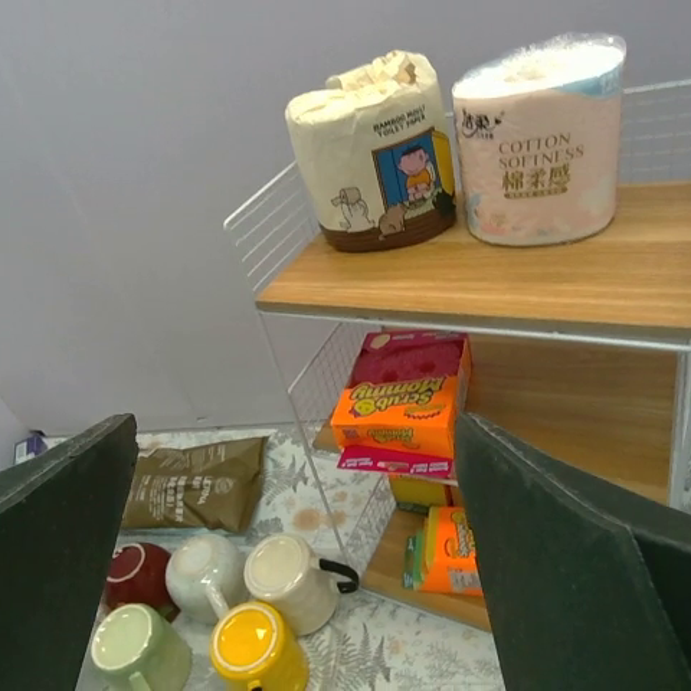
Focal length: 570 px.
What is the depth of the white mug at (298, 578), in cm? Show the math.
Actual size ≈ 11.7 cm
Opposite edges: (259, 543), (335, 611)
Apparent size = √((335 - 259)² + (611 - 543)²) = 102 px
Distance from the camera = focal length × actual size / apparent size = 570 × 11.7 / 102 = 65.4 cm
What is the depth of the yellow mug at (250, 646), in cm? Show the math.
Actual size ≈ 9.0 cm
Opposite edges: (212, 646), (298, 646)
Apparent size = 298 - 212 = 86 px
Distance from the camera = focal length × actual size / apparent size = 570 × 9.0 / 86 = 59.7 cm
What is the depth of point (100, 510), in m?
0.122
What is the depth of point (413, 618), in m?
0.632
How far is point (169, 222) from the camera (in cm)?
78.2
